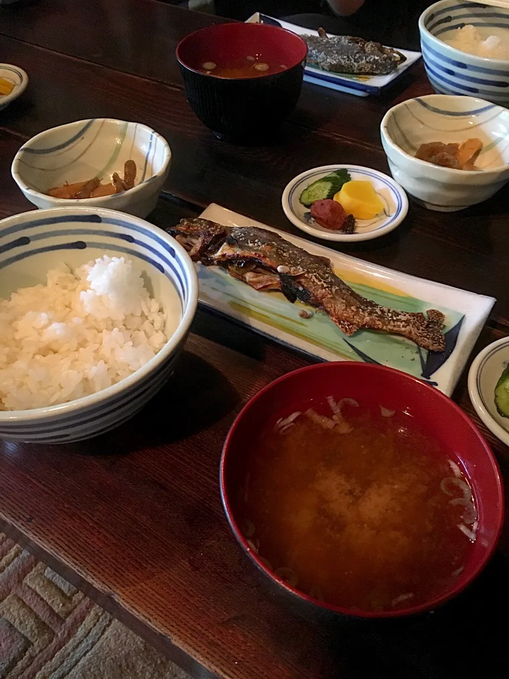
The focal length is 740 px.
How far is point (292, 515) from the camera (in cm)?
38.2
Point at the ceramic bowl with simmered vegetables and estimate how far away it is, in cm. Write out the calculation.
Pixel: (94, 165)
Endpoints: (11, 168), (169, 164)
Apparent span = √((169 − 11)² + (168 − 164)²) = 158 px
Actual span ≈ 12.1 cm
Distance = focal length × actual span ÷ apparent span = 740 × 12.1 ÷ 158 = 56.7 cm
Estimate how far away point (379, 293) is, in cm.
51.0
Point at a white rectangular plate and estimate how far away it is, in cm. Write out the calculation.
Pixel: (366, 284)
Endpoints: (199, 274), (474, 341)
Apparent span = √((474 − 199)² + (341 − 274)²) = 283 px
Actual span ≈ 18.7 cm
Distance = focal length × actual span ÷ apparent span = 740 × 18.7 ÷ 283 = 48.9 cm
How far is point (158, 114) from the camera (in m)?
0.69
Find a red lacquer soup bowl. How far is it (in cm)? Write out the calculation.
Pixel: (243, 94)
Endpoints: (181, 70), (301, 85)
Apparent span = √((301 − 181)² + (85 − 70)²) = 121 px
Actual span ≈ 10.2 cm
Distance = focal length × actual span ÷ apparent span = 740 × 10.2 ÷ 121 = 62.4 cm
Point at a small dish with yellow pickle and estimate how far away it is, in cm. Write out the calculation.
Pixel: (344, 202)
Endpoints: (281, 201), (407, 206)
Apparent span = √((407 − 281)² + (206 − 201)²) = 126 px
Actual span ≈ 9.8 cm
Distance = focal length × actual span ÷ apparent span = 740 × 9.8 ÷ 126 = 57.6 cm
